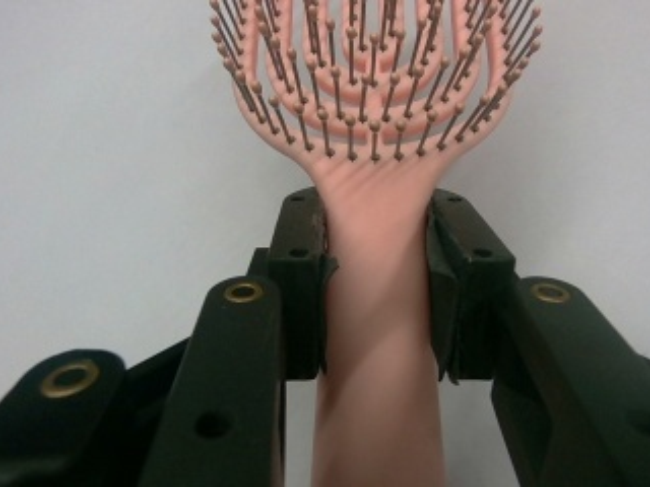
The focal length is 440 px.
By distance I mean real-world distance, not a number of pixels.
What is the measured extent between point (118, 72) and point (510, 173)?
0.188m

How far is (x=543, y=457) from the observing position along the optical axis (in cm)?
6.3

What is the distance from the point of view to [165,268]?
0.548 feet

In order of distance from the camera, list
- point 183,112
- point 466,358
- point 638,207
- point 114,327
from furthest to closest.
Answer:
point 183,112, point 114,327, point 638,207, point 466,358

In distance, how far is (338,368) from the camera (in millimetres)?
87

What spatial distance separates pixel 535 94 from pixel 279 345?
14.2cm

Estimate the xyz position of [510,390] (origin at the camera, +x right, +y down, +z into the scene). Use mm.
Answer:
(32, 25, 73)

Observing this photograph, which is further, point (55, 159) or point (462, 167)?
point (55, 159)

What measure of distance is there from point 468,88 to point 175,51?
0.549 ft

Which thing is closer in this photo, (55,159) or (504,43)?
(504,43)

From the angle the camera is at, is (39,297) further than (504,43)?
Yes

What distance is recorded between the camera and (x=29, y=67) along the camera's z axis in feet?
0.776

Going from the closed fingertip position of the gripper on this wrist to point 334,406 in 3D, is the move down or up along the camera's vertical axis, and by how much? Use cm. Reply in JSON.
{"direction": "down", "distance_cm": 3.0}

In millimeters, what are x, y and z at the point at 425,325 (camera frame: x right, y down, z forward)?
(20, 17, 88)

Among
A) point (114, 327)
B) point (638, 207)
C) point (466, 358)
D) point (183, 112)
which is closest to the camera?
point (466, 358)

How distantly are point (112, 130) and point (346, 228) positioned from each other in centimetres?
15.5

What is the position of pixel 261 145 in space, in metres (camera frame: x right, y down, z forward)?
(-0.026, -0.040, 0.179)

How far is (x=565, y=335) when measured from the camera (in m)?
0.061

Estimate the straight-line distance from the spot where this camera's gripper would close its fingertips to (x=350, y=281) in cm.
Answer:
2.2

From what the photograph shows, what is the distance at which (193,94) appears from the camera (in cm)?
19.9

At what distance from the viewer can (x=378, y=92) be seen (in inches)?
3.81

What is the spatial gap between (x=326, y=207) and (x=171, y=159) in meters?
0.114

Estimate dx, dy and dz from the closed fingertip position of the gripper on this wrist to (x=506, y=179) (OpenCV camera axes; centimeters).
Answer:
(4.7, -2.4, 3.6)

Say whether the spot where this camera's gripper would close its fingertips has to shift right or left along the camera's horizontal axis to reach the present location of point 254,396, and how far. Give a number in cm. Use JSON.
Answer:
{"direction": "left", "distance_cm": 2.3}

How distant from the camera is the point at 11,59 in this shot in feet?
0.799

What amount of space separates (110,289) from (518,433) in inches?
5.92

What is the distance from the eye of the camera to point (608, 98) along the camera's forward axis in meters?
0.148
